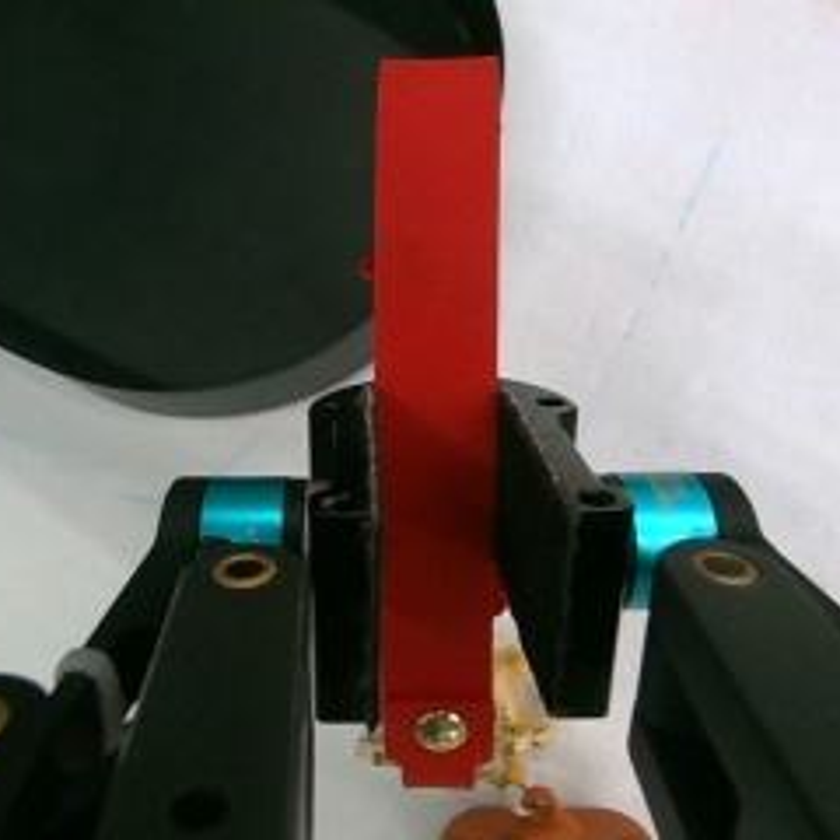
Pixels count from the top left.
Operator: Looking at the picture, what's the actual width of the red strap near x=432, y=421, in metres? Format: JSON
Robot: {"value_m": 0.015}
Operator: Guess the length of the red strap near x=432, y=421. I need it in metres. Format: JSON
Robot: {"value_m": 0.087}
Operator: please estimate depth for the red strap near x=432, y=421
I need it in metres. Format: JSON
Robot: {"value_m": 0.095}
